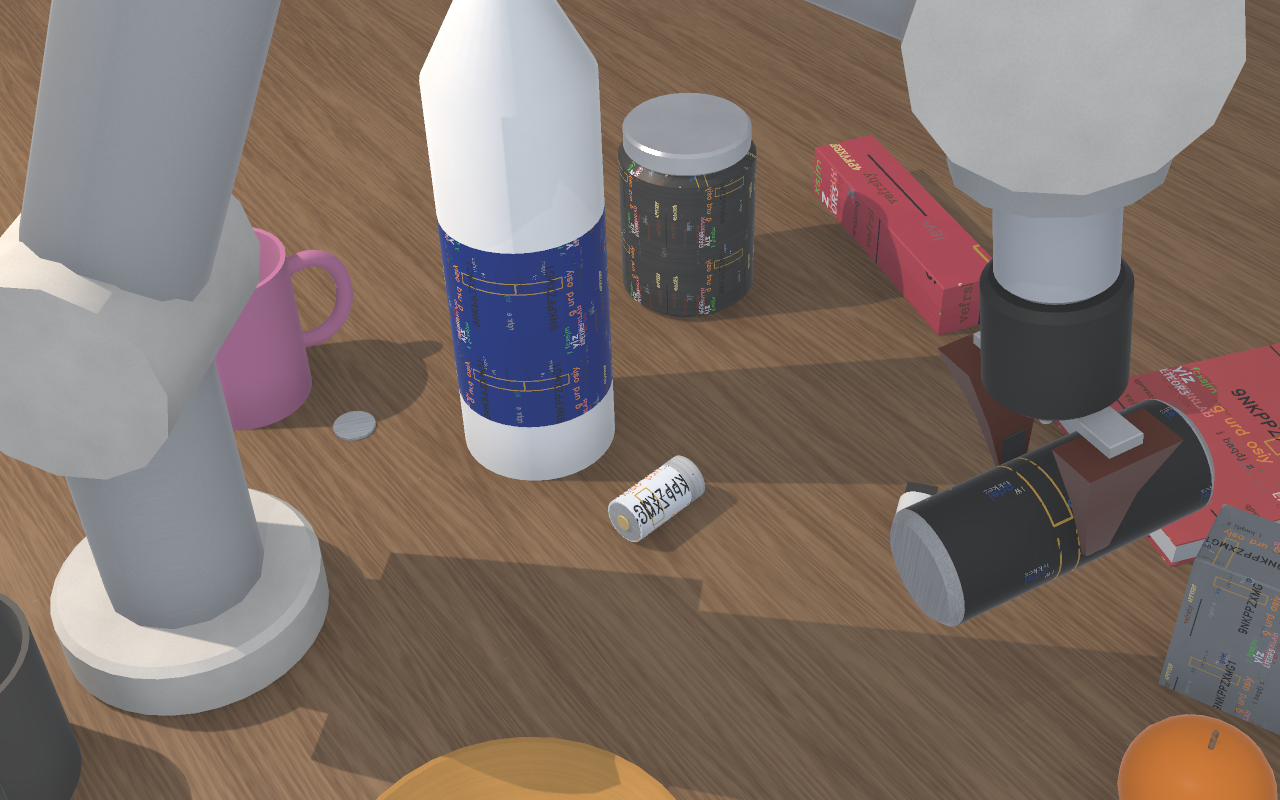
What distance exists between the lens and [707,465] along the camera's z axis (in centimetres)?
87.8

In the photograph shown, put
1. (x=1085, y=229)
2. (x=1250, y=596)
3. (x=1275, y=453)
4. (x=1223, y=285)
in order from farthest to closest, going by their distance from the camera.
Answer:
(x=1223, y=285)
(x=1275, y=453)
(x=1250, y=596)
(x=1085, y=229)

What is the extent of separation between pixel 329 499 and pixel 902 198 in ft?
1.40

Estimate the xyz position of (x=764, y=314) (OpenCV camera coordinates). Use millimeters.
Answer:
(80, -55, 987)

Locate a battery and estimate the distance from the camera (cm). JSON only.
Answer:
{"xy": [656, 498], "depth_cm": 82.4}

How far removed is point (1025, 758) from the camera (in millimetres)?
717

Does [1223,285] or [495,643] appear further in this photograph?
[1223,285]

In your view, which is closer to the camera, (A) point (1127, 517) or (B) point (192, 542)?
(A) point (1127, 517)

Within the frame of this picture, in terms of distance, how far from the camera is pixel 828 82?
1.22 metres

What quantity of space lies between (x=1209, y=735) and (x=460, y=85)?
442mm

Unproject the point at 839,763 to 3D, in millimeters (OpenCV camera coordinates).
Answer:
(93, 169, 717)

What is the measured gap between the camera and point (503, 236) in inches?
30.16

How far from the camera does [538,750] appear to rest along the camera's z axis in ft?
2.29

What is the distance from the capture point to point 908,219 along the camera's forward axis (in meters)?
1.00

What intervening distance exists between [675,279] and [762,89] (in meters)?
0.31

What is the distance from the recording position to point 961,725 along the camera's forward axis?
73.2cm

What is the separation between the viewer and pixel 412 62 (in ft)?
4.14

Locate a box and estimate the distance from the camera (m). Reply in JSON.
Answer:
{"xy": [903, 231], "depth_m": 0.990}

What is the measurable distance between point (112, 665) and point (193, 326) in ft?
0.62
